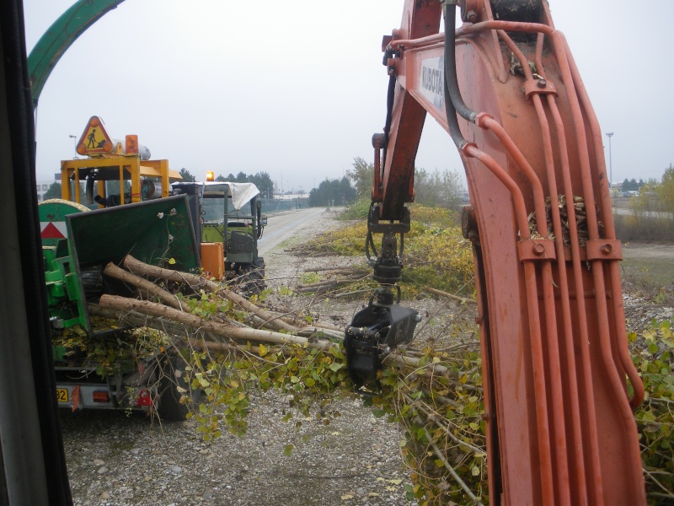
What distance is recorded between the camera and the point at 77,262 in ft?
14.9

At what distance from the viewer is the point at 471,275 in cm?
1043

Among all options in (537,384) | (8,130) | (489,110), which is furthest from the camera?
(489,110)

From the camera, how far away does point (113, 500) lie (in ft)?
14.0

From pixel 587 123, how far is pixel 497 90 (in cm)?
33

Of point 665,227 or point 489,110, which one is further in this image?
point 665,227

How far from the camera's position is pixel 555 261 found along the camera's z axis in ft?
5.94

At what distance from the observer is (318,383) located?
3725 millimetres

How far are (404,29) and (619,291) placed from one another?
2710 mm

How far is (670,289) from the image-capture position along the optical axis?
11062 millimetres

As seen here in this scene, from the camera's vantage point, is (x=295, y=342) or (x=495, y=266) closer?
(x=495, y=266)

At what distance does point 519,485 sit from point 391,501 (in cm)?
274

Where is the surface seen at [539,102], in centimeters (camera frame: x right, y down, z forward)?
(70, -52, 193)

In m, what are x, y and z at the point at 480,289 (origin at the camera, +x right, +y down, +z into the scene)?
(0.56, 0.14, 2.19)

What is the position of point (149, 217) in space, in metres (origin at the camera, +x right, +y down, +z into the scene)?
(-1.83, -0.35, 5.46)

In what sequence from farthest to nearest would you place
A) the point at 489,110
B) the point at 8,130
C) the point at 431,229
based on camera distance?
1. the point at 431,229
2. the point at 489,110
3. the point at 8,130

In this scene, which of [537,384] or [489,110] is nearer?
[537,384]

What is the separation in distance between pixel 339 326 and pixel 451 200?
3517cm

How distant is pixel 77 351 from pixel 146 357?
595mm

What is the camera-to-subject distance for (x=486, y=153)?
1.96m

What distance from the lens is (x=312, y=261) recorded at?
58.9 ft

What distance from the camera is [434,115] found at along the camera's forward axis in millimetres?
2828

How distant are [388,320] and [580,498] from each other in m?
2.19
